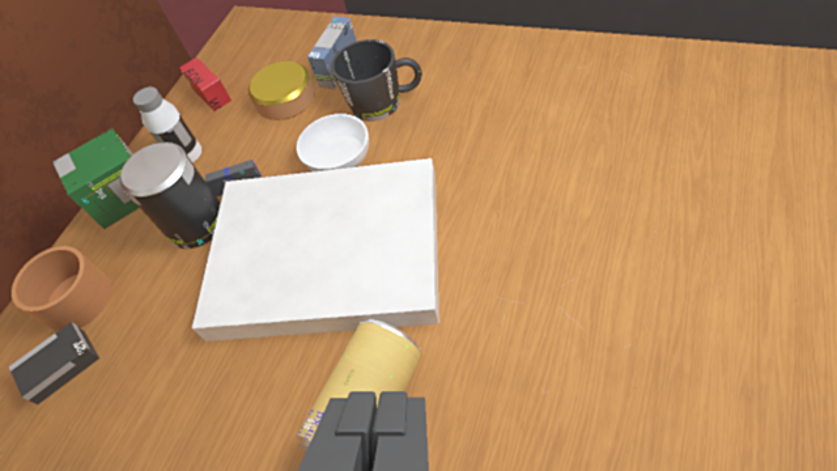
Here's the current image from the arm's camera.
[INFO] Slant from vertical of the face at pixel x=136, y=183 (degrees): 88°
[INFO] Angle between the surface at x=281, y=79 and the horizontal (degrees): 0°
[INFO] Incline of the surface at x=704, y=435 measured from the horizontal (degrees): 0°
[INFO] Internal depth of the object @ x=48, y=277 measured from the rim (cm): 5 cm
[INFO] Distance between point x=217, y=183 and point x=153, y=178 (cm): 11 cm
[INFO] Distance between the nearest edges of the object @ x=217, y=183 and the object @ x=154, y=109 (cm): 7 cm
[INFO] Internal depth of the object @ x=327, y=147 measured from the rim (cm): 3 cm
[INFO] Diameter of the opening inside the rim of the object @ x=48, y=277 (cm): 7 cm
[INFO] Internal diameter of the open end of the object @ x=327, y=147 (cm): 8 cm
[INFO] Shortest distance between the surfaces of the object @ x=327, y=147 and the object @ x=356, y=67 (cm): 2 cm
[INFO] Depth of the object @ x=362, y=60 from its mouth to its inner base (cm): 7 cm
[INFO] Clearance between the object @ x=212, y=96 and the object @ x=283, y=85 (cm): 4 cm
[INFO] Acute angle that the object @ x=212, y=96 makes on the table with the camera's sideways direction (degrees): 50°
